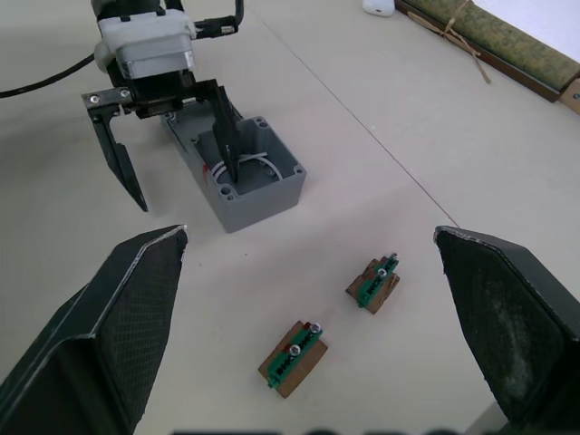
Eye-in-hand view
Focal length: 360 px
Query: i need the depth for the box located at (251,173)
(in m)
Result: About 0.320 m from the camera.
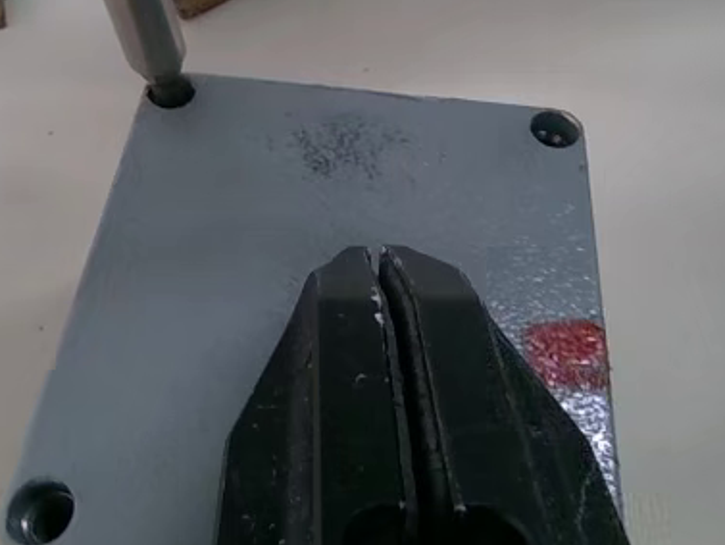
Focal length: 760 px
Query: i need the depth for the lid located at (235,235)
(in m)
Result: About 0.109 m from the camera.
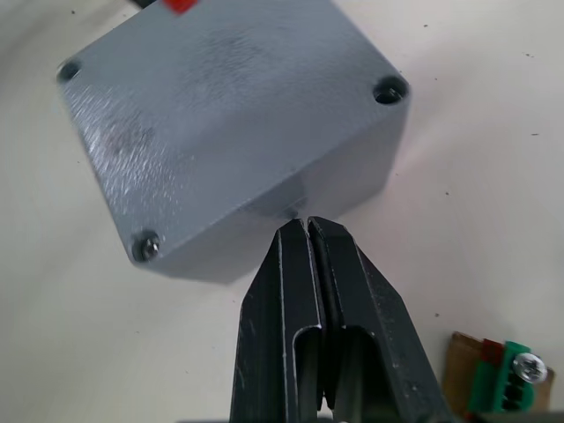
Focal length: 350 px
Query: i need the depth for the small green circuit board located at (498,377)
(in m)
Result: About 0.102 m from the camera.
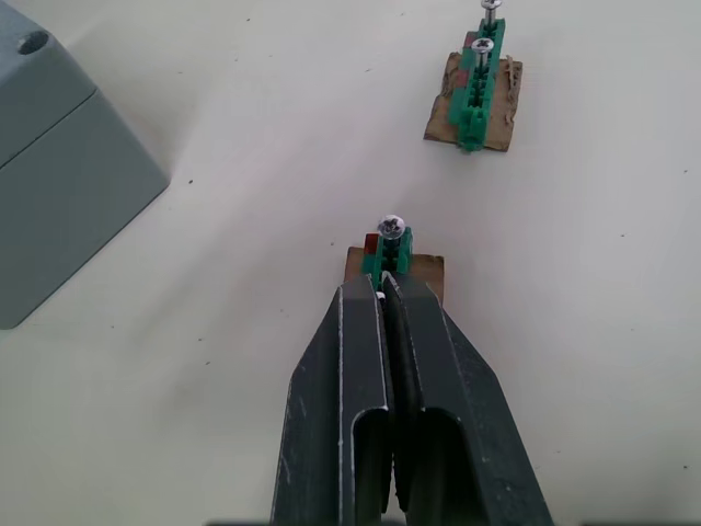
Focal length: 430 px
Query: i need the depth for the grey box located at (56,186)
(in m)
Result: About 0.121 m from the camera.
